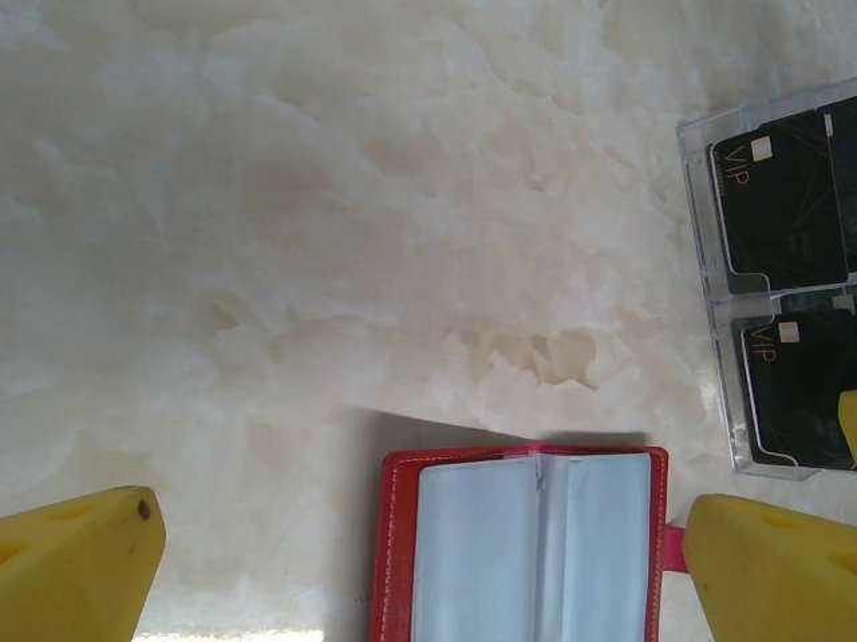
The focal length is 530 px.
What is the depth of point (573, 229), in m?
0.242
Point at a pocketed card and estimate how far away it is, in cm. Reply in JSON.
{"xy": [771, 170], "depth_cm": 27.0}
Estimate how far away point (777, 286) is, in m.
0.275
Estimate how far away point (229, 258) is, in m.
0.168
